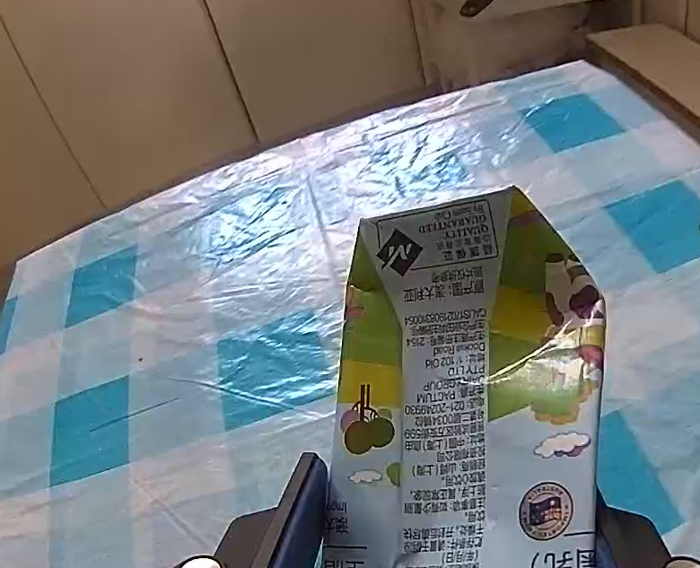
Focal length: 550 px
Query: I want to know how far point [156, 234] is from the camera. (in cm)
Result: 36.6 centimetres.
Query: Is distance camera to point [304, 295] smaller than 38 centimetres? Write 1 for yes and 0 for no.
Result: 1
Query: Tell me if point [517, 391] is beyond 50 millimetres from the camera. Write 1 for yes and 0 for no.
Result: 1
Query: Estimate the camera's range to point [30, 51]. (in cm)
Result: 84.4 centimetres.
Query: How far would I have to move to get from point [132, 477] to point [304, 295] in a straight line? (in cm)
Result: 12.9 centimetres.
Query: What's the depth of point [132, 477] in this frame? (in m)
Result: 0.241 metres.
